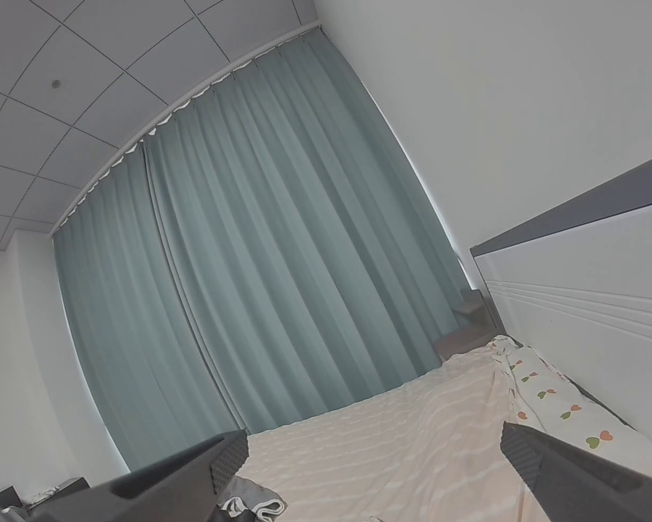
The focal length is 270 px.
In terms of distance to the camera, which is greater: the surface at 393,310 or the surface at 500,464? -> surface at 393,310
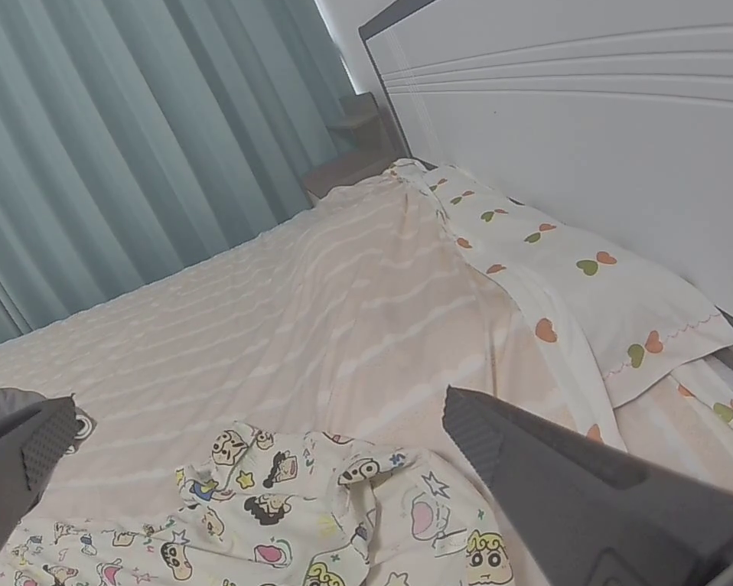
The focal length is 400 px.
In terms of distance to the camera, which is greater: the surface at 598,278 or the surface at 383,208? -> surface at 383,208
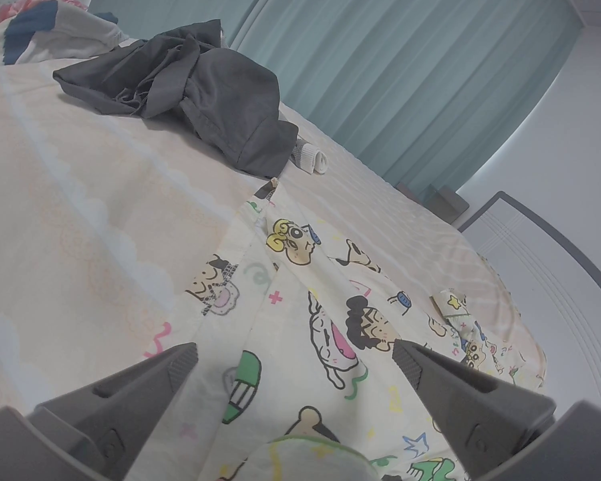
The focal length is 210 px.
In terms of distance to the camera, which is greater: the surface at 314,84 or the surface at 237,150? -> surface at 314,84
